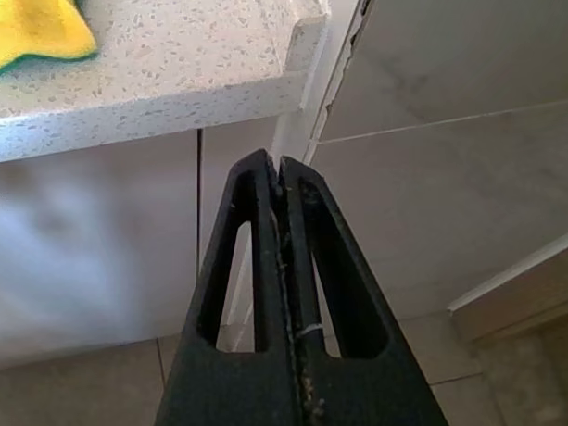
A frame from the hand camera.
Q1. please estimate depth for the surface at x=255, y=19
Measure in millimeters. Number only.
A1. 283

Q2. What distance is there between the surface at x=197, y=45 and the surface at x=194, y=55 (millimeters)? Number only.
A2. 5

Q3. Say the depth of the surface at x=164, y=6. Measure in millimeters. Number only.
A3. 279

Q4. Range to the surface at x=16, y=90 (millimeters)? Number only.
A4. 254

Q5. what is distance of the surface at x=194, y=55 to the camera
Measure in millimeters. Number only.
A5. 272

Q6. What's the camera's distance to the surface at x=197, y=45 (millimeters)? Number only.
A6. 274

Q7. Using depth, how far is the surface at x=255, y=19 from the surface at x=164, y=6 (millimeters)? Number only.
A7. 44

Q8. Please determine how far apart the surface at x=227, y=86 and the surface at x=189, y=6 are. Measure in millimeters. Number only.
A8. 47

